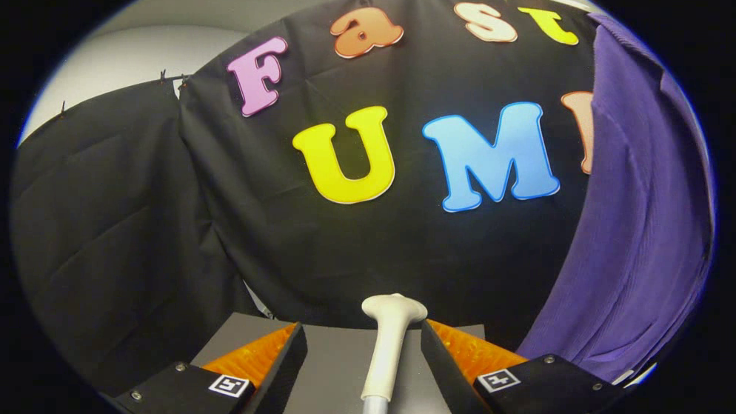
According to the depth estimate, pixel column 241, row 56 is 658 millimeters from the camera.
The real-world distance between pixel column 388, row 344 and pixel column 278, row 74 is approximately 887 millimeters.
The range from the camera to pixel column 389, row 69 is 612 millimeters.
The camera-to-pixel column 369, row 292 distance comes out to 787 millimeters.
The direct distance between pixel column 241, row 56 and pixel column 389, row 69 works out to 581 millimeters.
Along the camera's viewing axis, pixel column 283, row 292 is 873 millimeters out.
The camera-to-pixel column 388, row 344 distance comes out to 259 millimeters.
